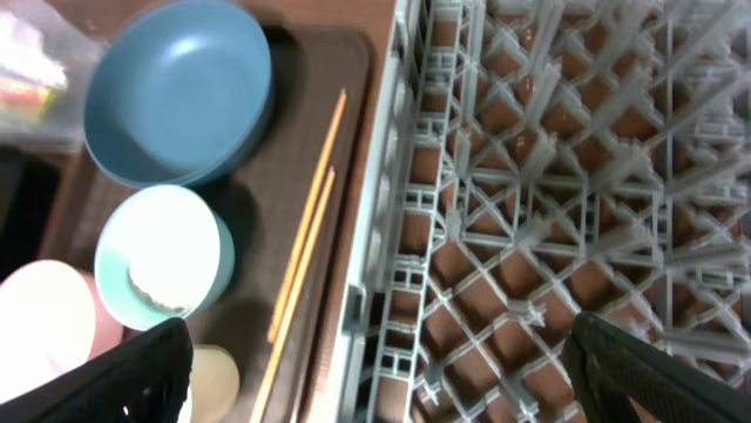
Query: Robot, how far forward along the gripper's pointing direction is the light blue bowl at [166, 230] from your fingertips?
Result: Roughly 246 mm
